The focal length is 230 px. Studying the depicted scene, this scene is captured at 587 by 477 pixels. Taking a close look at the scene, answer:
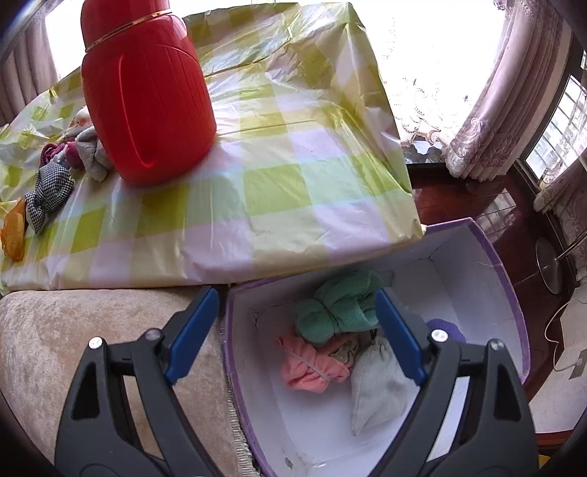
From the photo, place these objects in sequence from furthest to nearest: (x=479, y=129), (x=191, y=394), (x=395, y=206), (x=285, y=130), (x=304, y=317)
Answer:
(x=479, y=129)
(x=285, y=130)
(x=304, y=317)
(x=395, y=206)
(x=191, y=394)

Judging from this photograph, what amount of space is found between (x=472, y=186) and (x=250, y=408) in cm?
154.2

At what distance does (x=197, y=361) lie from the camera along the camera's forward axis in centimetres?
12.2

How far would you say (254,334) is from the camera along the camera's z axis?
0.25 metres

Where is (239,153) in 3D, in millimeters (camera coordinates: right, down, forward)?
(-65, -83, 236)

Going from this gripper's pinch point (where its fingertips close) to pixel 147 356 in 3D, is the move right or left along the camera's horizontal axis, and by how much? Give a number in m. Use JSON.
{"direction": "left", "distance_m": 0.053}

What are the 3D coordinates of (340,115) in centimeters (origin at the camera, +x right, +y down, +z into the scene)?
(5.8, -15.2, 27.3)

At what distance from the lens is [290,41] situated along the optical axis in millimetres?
315

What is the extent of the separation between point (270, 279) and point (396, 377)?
6.99 inches

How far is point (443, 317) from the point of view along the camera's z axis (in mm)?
272

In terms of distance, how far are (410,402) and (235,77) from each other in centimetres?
61.1

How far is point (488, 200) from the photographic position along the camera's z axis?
103.7 centimetres

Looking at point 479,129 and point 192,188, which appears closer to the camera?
point 192,188

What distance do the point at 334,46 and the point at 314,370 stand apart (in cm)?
41.5

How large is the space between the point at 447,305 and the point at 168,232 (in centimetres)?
38.4

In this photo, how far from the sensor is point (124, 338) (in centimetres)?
10.2

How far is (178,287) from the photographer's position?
166 mm

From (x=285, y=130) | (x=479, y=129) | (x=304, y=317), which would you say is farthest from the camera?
(x=479, y=129)

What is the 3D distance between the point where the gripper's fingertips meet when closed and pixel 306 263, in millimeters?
48

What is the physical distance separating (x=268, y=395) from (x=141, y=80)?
12.91 inches

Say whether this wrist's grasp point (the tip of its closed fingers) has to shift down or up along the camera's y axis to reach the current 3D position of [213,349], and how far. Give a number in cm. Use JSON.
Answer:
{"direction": "down", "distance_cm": 5.5}

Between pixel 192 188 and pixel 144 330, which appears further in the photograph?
pixel 192 188

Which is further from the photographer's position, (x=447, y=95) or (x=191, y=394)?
(x=447, y=95)

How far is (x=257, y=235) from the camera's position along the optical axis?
182 millimetres

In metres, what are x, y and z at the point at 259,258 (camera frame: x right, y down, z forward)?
(-0.029, 0.024, 0.172)

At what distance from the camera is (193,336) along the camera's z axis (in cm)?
7.9

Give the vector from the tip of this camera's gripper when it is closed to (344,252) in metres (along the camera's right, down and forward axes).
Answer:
(0.037, -0.017, 0.049)
